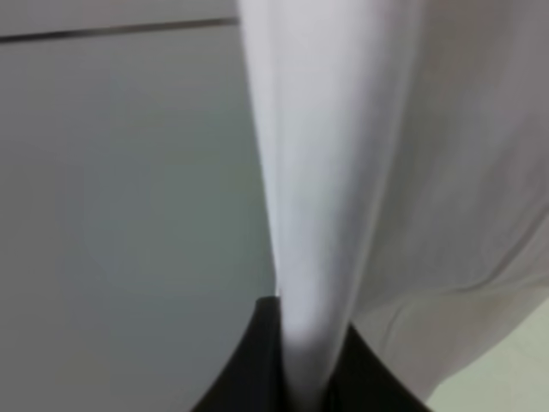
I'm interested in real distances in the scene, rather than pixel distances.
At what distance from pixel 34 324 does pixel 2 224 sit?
2.59 inches

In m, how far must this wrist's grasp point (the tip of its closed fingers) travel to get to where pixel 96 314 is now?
0.261

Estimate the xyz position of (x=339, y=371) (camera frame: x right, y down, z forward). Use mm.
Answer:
(10, 28, 90)

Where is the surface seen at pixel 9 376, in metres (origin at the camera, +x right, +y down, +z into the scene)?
(-0.171, 0.104, 0.330)

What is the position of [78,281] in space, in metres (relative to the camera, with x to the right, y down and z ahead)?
(-0.131, 0.046, 0.338)

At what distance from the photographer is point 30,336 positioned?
33.0 centimetres

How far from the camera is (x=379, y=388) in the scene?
0.276 feet

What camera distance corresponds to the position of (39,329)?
332 mm

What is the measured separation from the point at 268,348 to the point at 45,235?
276mm

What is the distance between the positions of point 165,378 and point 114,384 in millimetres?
34

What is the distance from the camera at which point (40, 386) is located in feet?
1.128

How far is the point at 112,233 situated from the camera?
34.2 cm

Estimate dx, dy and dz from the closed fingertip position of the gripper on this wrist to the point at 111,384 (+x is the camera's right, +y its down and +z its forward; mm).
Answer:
(-122, 91, 241)

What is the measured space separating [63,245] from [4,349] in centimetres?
7.3

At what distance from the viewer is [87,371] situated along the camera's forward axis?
35.7 cm

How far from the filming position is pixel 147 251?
35.6cm

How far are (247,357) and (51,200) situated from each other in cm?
27.5

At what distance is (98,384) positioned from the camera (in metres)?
0.363

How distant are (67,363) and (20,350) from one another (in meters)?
0.032

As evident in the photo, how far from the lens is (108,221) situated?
340 millimetres
